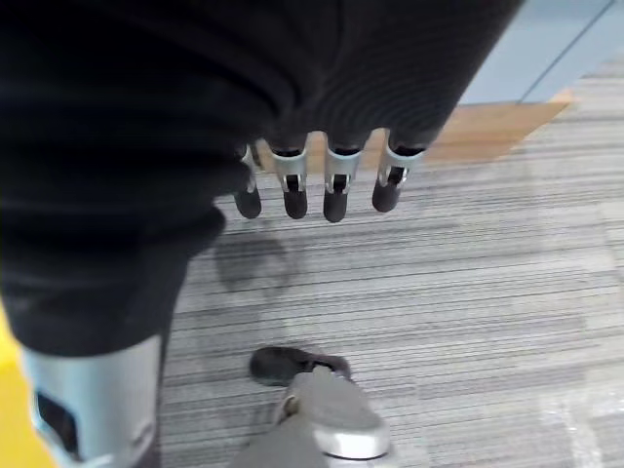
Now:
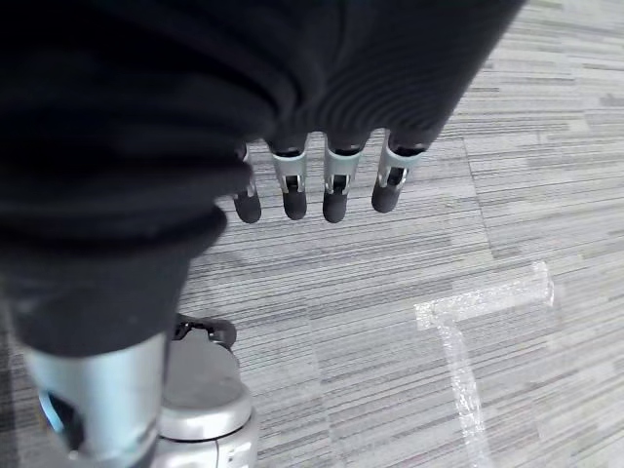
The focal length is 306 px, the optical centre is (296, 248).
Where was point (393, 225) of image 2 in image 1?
[514, 301]
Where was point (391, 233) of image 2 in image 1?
[512, 310]
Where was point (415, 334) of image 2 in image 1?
[538, 429]
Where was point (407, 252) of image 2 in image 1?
[530, 332]
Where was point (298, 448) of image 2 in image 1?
out of view
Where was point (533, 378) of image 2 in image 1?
out of view
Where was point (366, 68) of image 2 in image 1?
on the gripper
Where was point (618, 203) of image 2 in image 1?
out of view
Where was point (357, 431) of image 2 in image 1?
out of view
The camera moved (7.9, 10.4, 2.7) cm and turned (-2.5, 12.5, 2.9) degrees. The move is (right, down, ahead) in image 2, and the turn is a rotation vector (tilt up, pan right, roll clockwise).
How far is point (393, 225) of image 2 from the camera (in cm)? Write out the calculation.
Same point in image 1: (514, 301)
Lens distortion: small
Corrected for the turn = (514, 301) rotated by (2.5, -12.5, -2.9) degrees = (427, 274)
Shift in y = 274 − 225 = 49 px
Pixels from centre = 274 − 248 = 26 px
Depth = (focal length × move down − pixels from centre × move ahead) ÷ shift = (306 × 10.4 − 26 × 2.7) ÷ 49 = (3182.4 − 70.2) ÷ 49 = 3112.2 ÷ 49 = 63.5 cm
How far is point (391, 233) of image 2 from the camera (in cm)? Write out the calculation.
Same point in image 1: (512, 310)
Lens distortion: small
Corrected for the turn = (512, 310) rotated by (2.5, -12.5, -2.9) degrees = (425, 282)
Shift in y = 282 − 233 = 49 px
Pixels from centre = 282 − 248 = 34 px
Depth = (focal length × move down − pixels from centre × move ahead) ÷ shift = (306 × 10.4 − 34 × 2.7) ÷ 49 = (3182.4 − 91.8) ÷ 49 = 3090.6 ÷ 49 = 63.1 cm
